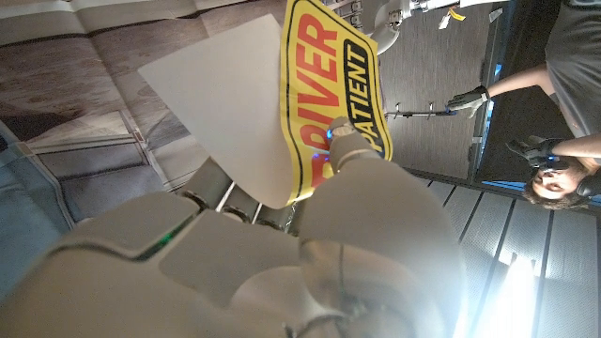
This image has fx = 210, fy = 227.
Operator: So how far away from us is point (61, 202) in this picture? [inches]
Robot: 17.6
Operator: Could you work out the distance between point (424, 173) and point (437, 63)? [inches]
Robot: 36.1
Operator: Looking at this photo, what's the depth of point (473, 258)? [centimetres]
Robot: 135.9
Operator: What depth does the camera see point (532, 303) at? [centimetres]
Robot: 111.6
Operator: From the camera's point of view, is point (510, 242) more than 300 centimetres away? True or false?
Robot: false
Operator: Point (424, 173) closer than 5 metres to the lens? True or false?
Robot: true
